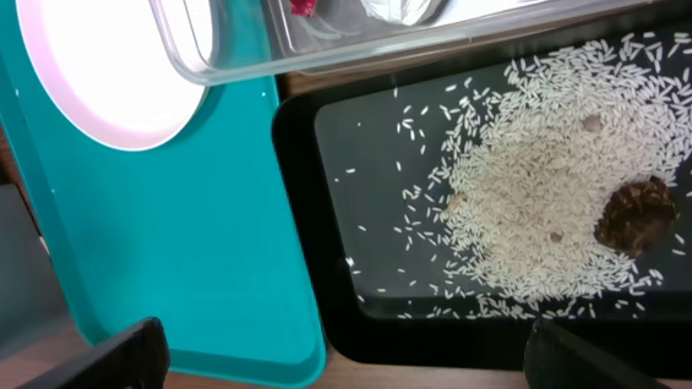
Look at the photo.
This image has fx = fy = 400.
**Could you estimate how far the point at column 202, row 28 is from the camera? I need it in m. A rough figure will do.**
0.19 meters.

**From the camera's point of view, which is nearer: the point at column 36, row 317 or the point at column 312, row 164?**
The point at column 312, row 164 is closer.

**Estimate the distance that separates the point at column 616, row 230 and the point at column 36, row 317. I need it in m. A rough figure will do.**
Around 0.53 meters, point to point.

